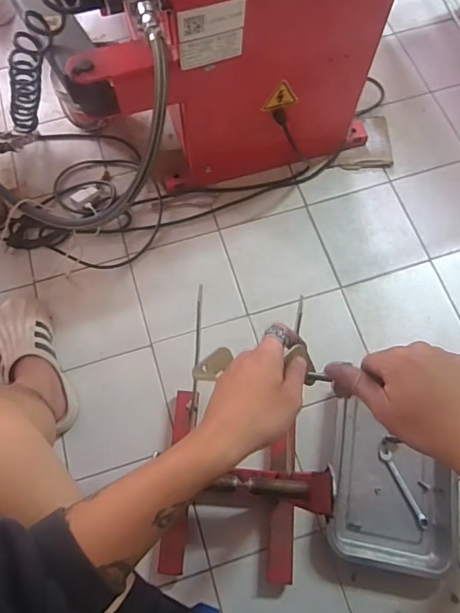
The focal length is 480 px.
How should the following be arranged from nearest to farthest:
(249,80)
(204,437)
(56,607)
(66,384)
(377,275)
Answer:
(56,607) < (204,437) < (249,80) < (66,384) < (377,275)

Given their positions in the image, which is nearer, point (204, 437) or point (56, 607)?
point (56, 607)

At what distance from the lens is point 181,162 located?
1.067 m

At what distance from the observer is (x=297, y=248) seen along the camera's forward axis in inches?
41.37

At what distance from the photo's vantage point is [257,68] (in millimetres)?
811

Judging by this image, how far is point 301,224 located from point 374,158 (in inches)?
10.01

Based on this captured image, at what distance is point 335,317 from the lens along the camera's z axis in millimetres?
1006

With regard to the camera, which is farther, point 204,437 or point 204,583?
point 204,583

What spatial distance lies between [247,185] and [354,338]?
42.5 cm

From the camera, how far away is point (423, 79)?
4.057 ft

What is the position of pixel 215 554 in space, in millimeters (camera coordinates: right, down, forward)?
(-26, 435, 875)

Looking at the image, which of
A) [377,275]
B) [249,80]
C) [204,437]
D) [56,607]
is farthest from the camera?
[377,275]

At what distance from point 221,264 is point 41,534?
0.744 metres

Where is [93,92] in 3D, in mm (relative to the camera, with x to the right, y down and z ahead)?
(-230, -362, 782)

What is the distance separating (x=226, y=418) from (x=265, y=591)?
0.610 metres

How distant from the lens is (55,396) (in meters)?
0.859

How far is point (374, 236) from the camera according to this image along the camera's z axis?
1067mm

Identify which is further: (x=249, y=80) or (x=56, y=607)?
(x=249, y=80)

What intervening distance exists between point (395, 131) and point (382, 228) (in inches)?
11.31

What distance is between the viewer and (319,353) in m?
0.986

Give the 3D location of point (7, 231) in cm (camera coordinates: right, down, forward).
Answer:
(-48.8, -16.6, 103.5)

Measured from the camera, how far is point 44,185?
1111 millimetres

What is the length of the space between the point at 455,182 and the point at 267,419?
3.183 ft
